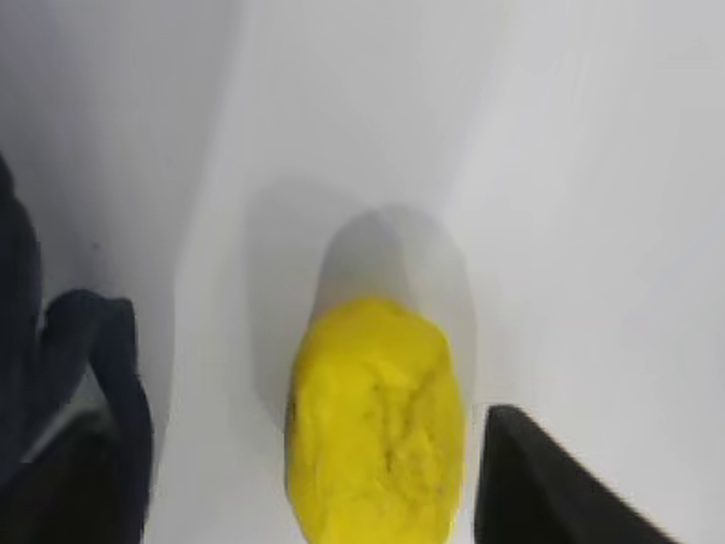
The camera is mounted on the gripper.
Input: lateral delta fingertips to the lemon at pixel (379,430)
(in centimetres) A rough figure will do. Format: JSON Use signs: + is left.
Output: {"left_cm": -2}
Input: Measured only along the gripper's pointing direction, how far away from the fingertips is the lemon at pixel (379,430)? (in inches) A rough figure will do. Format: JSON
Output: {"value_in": 3}
